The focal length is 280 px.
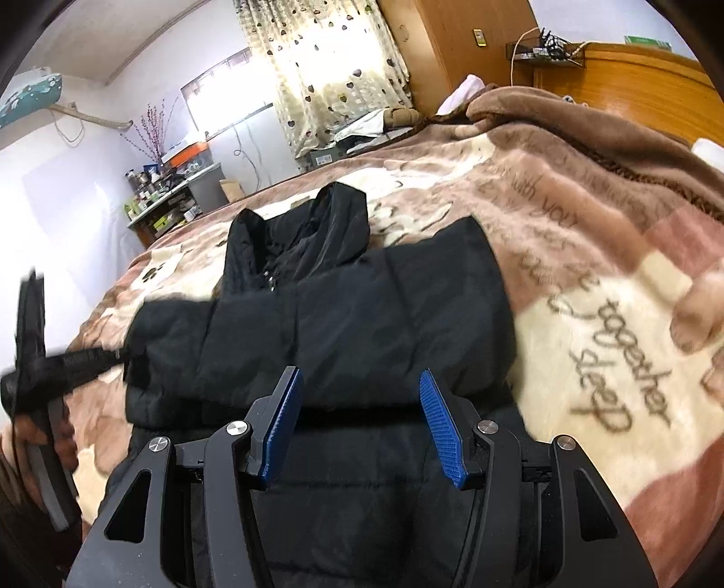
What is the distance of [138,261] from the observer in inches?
37.65

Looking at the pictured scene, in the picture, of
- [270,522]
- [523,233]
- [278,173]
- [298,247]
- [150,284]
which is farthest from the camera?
[278,173]

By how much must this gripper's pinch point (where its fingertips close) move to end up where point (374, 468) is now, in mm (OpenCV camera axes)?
(10, 82, 46)

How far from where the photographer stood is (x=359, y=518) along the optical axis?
147 millimetres

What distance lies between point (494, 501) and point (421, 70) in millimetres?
1602

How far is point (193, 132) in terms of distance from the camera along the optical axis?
4.921 feet

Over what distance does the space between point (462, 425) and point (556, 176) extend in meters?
0.456

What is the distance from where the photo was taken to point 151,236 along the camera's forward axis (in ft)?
5.436

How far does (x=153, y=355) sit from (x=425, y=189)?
57.6cm

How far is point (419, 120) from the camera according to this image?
1.338 metres

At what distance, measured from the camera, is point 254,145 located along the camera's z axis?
5.459 feet

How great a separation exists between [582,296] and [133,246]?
2.365 meters

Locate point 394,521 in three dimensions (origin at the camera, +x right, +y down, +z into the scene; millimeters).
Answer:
(22, 142, 140)

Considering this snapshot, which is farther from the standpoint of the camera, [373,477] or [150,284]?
[150,284]

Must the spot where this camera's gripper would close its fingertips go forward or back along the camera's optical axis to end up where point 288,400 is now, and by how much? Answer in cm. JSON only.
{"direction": "back", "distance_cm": 3.6}

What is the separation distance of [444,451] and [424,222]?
425 millimetres

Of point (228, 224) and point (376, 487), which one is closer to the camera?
point (376, 487)

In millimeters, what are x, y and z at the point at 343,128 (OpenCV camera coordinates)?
(-105, -1134, 1549)

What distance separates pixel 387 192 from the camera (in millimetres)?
616

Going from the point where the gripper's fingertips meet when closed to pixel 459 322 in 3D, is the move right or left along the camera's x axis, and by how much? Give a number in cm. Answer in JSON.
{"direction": "right", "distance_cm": 7.5}

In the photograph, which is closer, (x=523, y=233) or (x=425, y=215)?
(x=523, y=233)

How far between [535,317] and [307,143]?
5.860 feet

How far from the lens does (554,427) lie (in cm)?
16.3

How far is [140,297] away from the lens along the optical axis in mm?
702

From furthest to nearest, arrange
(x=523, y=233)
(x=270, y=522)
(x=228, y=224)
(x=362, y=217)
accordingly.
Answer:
1. (x=228, y=224)
2. (x=362, y=217)
3. (x=523, y=233)
4. (x=270, y=522)

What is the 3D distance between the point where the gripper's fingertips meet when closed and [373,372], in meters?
0.072

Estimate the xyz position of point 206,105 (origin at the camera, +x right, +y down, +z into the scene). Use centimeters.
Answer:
(-112.1, -144.9, 142.5)
